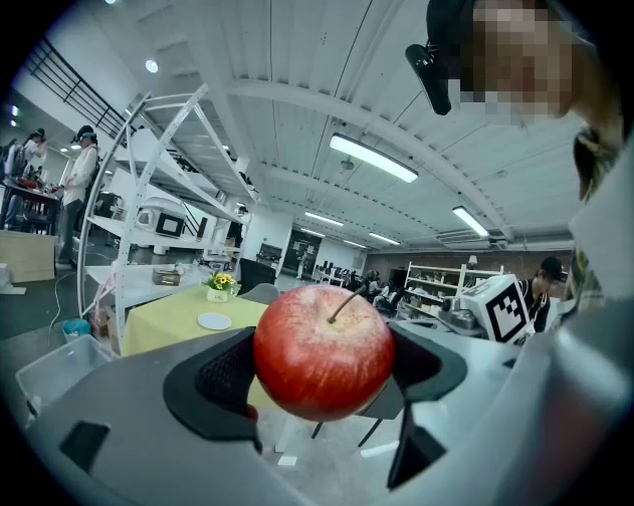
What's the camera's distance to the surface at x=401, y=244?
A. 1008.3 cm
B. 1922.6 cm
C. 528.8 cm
C

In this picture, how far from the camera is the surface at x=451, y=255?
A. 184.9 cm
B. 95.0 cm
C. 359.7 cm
C

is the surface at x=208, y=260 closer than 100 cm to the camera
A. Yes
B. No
B

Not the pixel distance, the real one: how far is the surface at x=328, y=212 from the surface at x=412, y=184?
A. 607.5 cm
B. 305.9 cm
B

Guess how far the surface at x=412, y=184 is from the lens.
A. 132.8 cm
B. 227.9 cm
B

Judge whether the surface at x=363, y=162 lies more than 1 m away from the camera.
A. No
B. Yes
B

